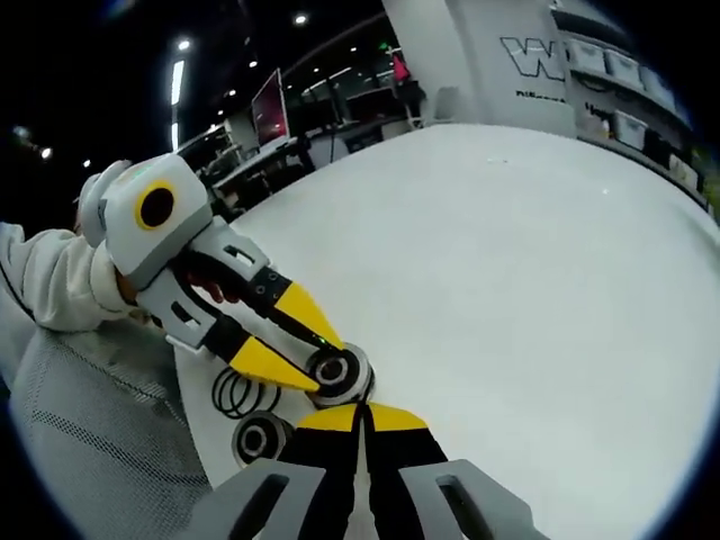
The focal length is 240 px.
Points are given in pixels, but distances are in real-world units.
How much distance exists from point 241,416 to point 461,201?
321 mm

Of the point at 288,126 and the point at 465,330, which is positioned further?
the point at 288,126

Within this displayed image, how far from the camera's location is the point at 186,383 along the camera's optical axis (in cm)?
17.3

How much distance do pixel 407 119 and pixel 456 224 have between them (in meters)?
2.51

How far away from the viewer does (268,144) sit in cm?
67.7

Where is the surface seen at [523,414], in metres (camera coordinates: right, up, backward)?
(0.086, -0.068, -0.093)

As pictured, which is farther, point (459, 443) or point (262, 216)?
point (262, 216)

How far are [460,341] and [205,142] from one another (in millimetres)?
4849

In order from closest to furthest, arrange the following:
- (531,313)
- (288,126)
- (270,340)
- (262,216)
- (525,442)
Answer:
(525,442), (531,313), (270,340), (262,216), (288,126)

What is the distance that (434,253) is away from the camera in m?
0.21

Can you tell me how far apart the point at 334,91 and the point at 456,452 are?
4.10m

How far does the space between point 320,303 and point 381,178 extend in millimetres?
304

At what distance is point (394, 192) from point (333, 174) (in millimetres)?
254

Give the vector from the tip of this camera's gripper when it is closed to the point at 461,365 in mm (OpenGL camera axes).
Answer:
(55, 15, -3)

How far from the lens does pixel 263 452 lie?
0.10 metres

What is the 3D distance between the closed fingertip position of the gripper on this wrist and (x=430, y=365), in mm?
41

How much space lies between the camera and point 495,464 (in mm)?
81

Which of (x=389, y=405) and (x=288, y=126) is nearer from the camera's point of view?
(x=389, y=405)

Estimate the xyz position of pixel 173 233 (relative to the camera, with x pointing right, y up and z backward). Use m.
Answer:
(-0.117, 0.033, -0.110)

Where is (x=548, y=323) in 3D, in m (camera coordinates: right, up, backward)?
(0.126, -0.024, -0.125)

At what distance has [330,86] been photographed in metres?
2.66

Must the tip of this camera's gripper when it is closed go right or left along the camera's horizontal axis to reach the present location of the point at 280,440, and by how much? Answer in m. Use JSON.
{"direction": "left", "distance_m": 0.048}

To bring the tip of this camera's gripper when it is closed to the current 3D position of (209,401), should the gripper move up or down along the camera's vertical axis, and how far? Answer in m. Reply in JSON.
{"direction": "down", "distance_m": 0.033}

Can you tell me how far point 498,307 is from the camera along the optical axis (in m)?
0.15

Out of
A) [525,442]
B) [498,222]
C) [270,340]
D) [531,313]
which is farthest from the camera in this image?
[498,222]

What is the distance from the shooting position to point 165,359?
0.21m

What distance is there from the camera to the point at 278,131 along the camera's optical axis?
573 millimetres
